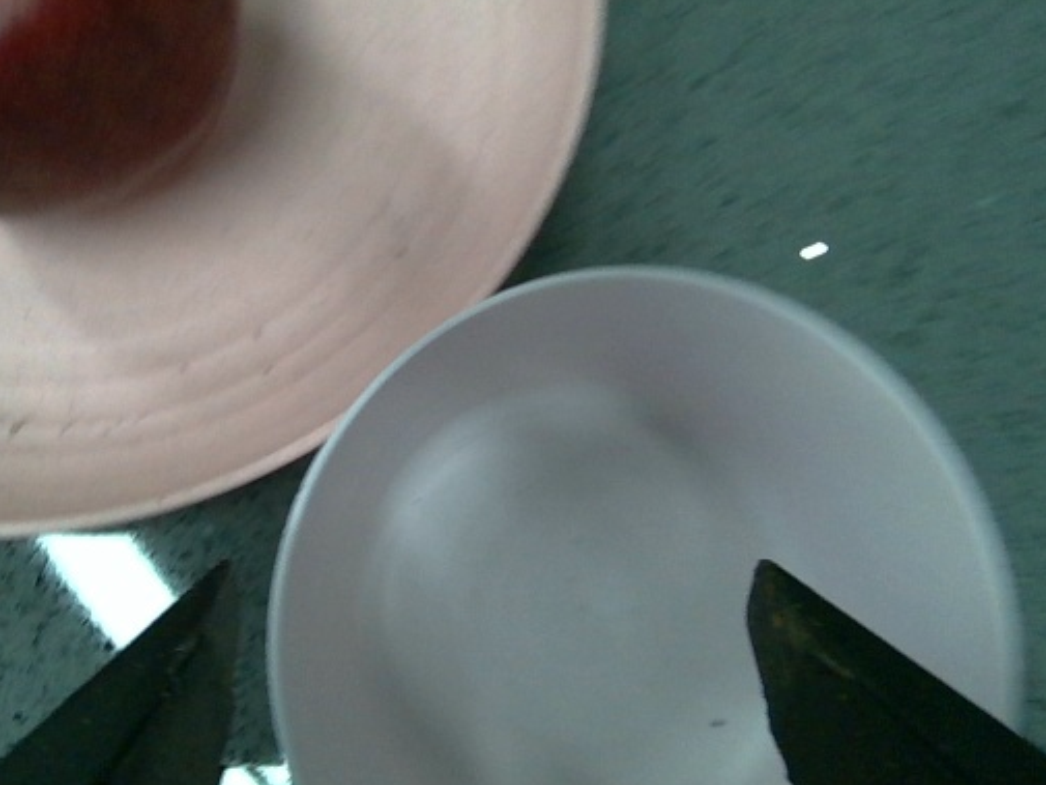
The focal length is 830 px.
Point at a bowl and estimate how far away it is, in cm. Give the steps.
Pixel: (371, 431)
Opposite edges: (274, 575), (1009, 575)
Apparent span = 1009 − 274 = 735 px
Actual span ≈ 11.4 cm
Depth = focal length × actual span ÷ apparent span = 830 × 11.4 ÷ 735 = 12.9 cm
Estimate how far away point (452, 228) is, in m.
0.17
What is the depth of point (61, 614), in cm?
16.8
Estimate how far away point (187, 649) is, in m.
0.08
